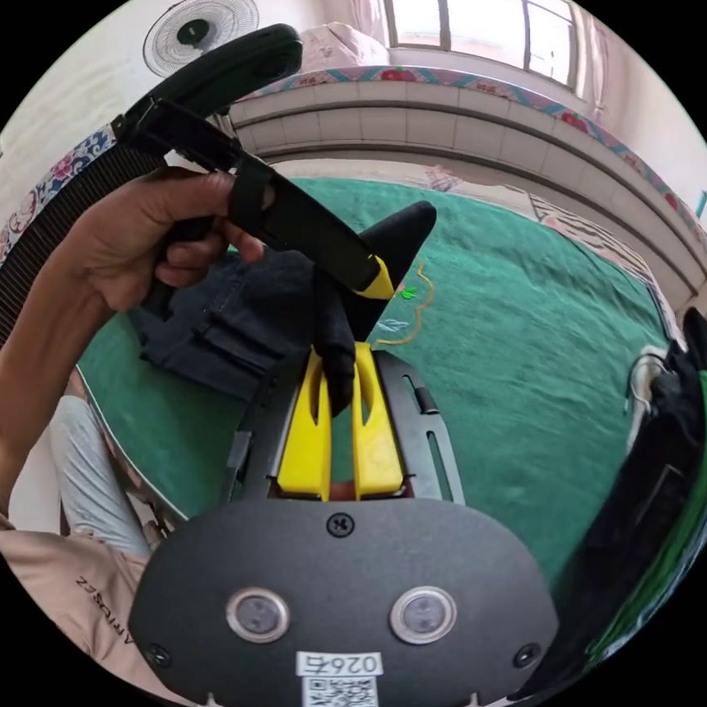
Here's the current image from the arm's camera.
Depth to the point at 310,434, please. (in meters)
0.073m
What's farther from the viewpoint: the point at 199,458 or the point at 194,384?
the point at 194,384
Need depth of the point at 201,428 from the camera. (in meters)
0.271m
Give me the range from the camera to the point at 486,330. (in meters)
0.300m
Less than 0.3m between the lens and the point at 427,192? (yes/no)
no
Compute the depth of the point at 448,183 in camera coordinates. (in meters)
0.522m
